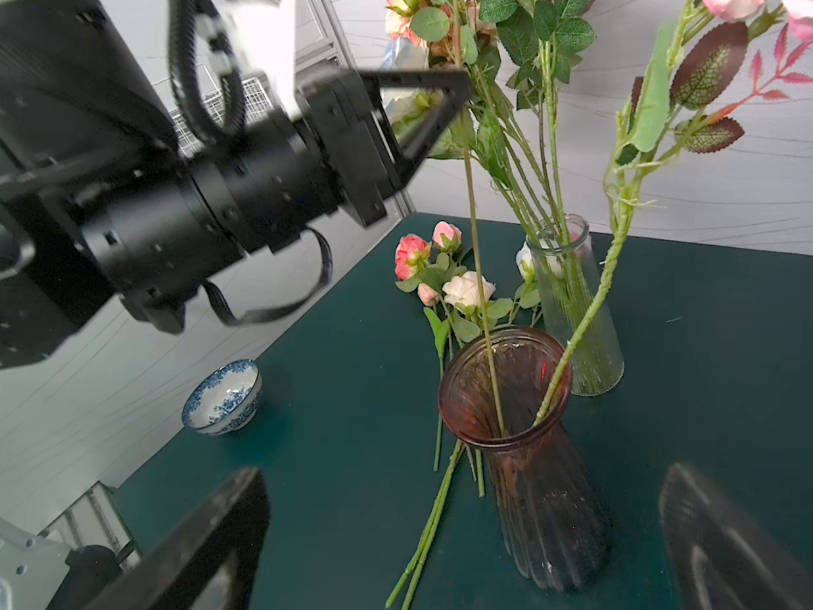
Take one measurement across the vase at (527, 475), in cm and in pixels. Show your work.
Physical size ≈ 21.8 cm
Edges: (491, 340), (559, 591)
Size in pixels = sqrt((559 - 491)^2 + (591 - 340)^2) = 260 px
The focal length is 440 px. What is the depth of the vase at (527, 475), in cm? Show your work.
Depth = focal length * physical size / size in pixels = 440 * 21.8 / 260 = 36.9 cm
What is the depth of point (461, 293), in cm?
71.2
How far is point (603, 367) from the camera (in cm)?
53.3
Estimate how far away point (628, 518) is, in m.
0.425
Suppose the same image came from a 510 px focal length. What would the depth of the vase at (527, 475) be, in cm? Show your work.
Depth = focal length * physical size / size in pixels = 510 * 21.8 / 260 = 42.8 cm
